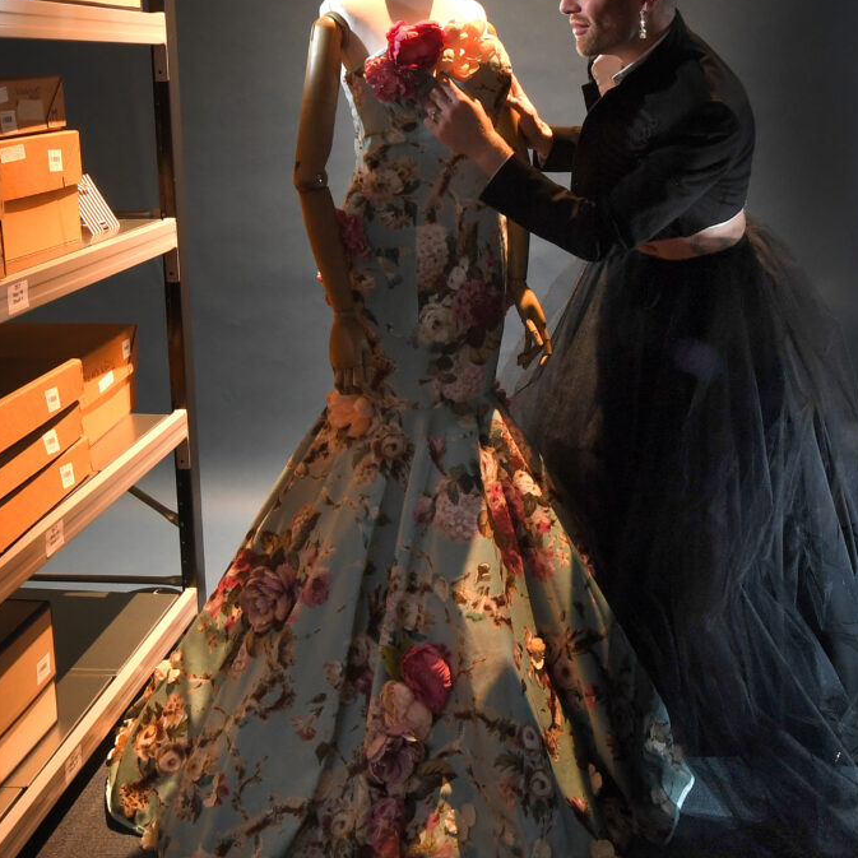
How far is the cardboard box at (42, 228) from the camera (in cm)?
208.6
